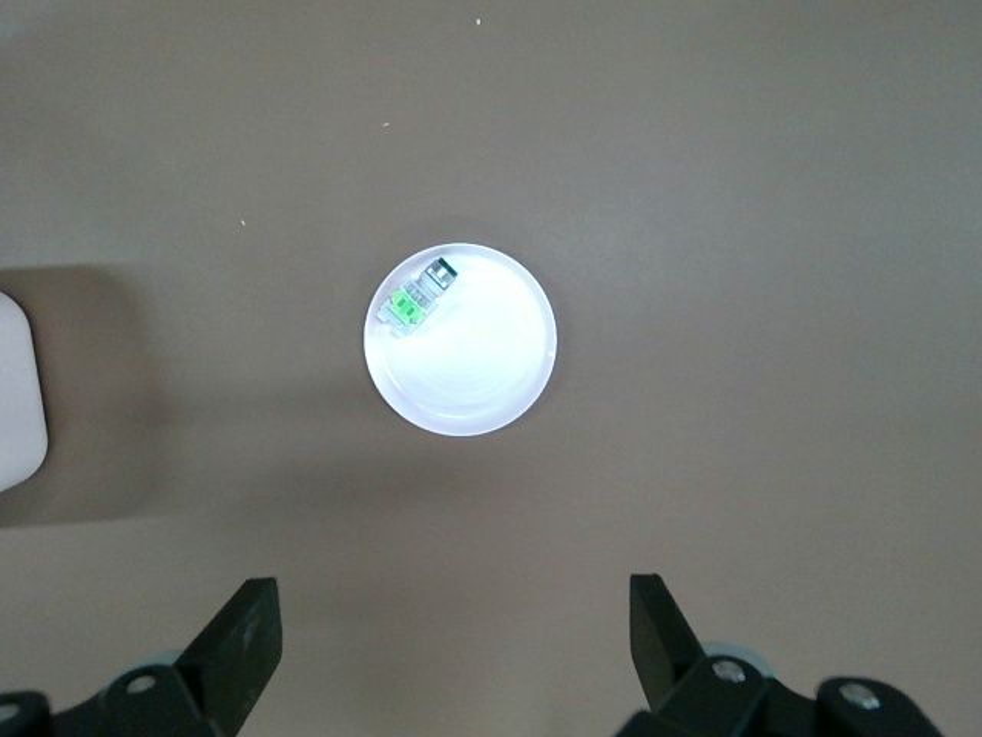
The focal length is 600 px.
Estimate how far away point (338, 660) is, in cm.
62.0
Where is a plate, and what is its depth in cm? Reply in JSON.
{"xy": [465, 375], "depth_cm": 58.6}
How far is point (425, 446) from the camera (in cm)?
59.5
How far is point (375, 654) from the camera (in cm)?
62.0
